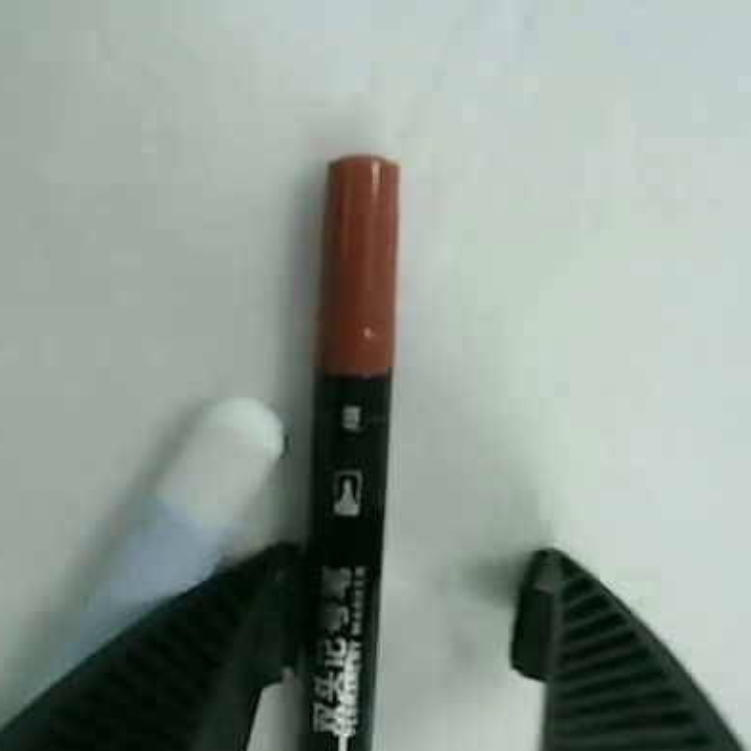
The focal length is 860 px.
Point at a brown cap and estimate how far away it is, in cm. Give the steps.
Pixel: (360, 203)
Edges: (354, 375), (362, 155)
Size in the image = √((362 - 354)² + (375 - 155)²) = 220 px
True size ≈ 3.0 cm
Distance from the camera = focal length × true size / size in the image = 860 × 3.0 / 220 = 11.7 cm
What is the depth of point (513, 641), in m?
0.12
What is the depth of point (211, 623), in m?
0.11
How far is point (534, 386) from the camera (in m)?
0.13
